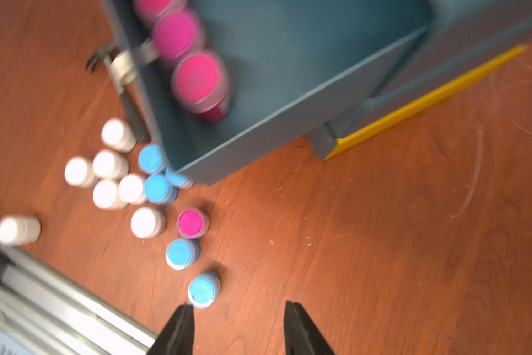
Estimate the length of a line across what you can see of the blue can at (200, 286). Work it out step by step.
Actual size: about 3.2 cm
Edges: (193, 279), (214, 300)
Apparent size = sqrt((214 - 193)^2 + (300 - 279)^2) = 30 px
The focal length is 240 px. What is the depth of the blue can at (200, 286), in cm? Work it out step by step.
Depth = focal length * actual size / apparent size = 240 * 3.2 / 30 = 25.6 cm
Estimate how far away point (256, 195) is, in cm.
31.6
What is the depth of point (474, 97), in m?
0.302
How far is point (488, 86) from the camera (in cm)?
30.2
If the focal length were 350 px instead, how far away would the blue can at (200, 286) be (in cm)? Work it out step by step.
Depth = focal length * actual size / apparent size = 350 * 3.2 / 30 = 37.3 cm
